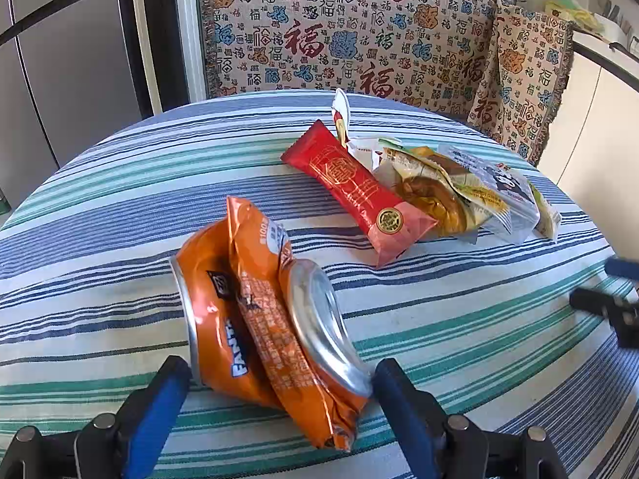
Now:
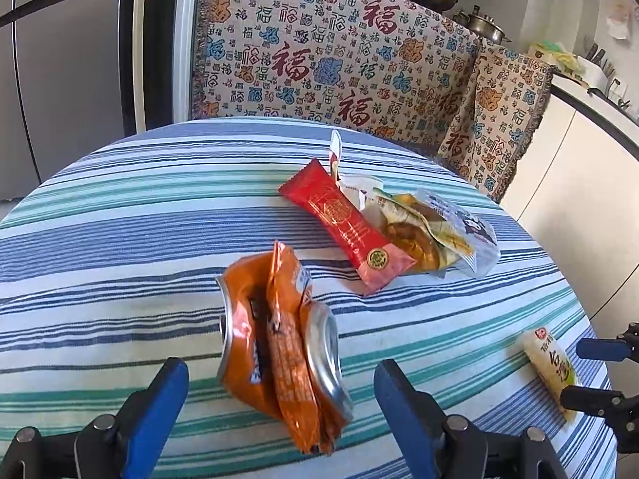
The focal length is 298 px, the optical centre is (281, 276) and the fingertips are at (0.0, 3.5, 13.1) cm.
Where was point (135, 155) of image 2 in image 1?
[134, 141]
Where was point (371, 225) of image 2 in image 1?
[382, 184]
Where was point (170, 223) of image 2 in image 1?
[160, 203]
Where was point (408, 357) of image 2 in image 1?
[433, 340]
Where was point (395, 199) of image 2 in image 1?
[407, 150]
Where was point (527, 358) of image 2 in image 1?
[575, 339]
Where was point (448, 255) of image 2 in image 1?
[476, 212]
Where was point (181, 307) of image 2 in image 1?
[160, 289]
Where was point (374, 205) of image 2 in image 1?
[386, 162]
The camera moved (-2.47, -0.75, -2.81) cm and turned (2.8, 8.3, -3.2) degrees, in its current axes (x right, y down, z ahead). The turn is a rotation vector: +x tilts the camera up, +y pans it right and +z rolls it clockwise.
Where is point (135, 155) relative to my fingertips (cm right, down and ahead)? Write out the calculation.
Match in image 1: (134, 141)
Lens distortion: large, but it mostly cancels out here
Without the rotation = (134, 141) rotated by (-2.8, -8.3, 3.2) degrees = (88, 138)
Parallax in x = 88 − 135 = -47 px
Pixels from centre = 88 − 281 = -193 px
Depth = (focal length × move right − pixels from centre × move ahead) / parallax = (298 × (-2.47) − (-193) × (-2.81)) / (-47) = (-736.06 − 542.33) / (-47) = -1278.39 / (-47) = 27.2 cm
Right of the camera ≈ -15.6 cm
Down from the camera ≈ -12.9 cm
Offset = (right, down, depth) − fingertips = (-15.6, -12.9, 27.2) − (0.0, 3.5, 13.1) = (-15.6, -16.4, 14.1) cm
Between the fingers? no
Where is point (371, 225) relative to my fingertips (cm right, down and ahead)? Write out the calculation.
Match in image 1: (382, 184)
Lens distortion: small
Without the rotation = (382, 184) rotated by (-2.8, -8.3, 3.2) degrees = (339, 207)
Parallax in x = 339 − 371 = -32 px
Pixels from centre = 339 − 281 = 58 px
Depth = (focal length × move right − pixels from centre × move ahead) / parallax = (298 × (-2.47) − 58 × (-2.81)) / (-32) = (-736.06 − (-162.98)) / (-32) = -573.08 / (-32) = 17.9 cm
Right of the camera ≈ 5.6 cm
Down from the camera ≈ -3.2 cm
Offset = (right, down, depth) − fingertips = (5.6, -3.2, 17.9) − (0.0, 3.5, 13.1) = (5.6, -6.7, 4.8) cm
Between the fingers? no
